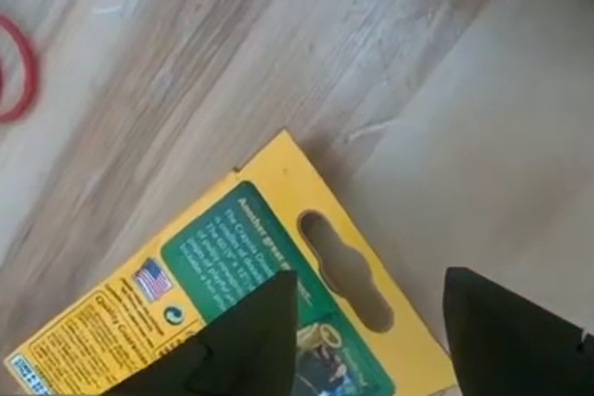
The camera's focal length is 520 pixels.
The separation between the fingertips and the yellow-and-green crayon box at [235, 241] measures four centimetres.
